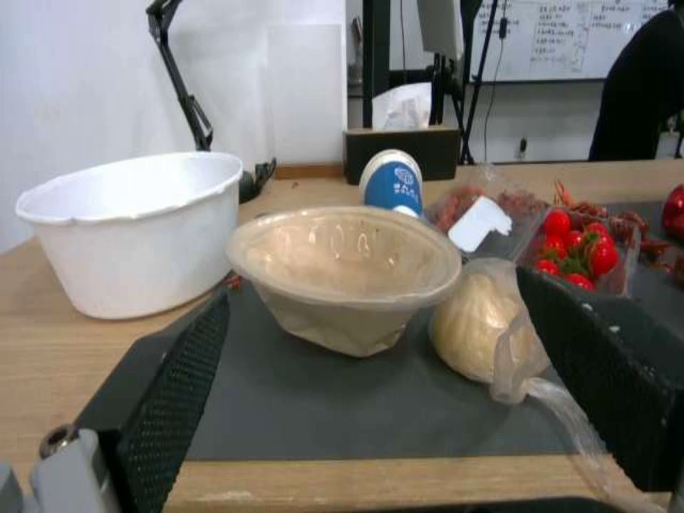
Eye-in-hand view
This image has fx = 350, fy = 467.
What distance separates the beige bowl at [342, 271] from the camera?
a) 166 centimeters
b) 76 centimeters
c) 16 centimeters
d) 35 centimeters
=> d
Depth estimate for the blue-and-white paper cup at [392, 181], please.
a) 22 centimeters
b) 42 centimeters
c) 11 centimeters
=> b
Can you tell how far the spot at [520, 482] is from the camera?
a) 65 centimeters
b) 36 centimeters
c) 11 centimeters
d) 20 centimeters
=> d
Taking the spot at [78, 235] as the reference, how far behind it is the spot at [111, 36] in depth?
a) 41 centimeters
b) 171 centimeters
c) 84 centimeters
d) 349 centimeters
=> a
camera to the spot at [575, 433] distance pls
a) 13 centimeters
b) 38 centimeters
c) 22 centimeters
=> c
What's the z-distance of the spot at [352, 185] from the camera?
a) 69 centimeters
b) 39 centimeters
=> a
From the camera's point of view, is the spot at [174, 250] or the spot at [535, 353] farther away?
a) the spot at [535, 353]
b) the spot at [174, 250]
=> b
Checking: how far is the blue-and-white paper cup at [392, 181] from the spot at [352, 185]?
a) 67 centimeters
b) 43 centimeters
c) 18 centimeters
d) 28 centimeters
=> d
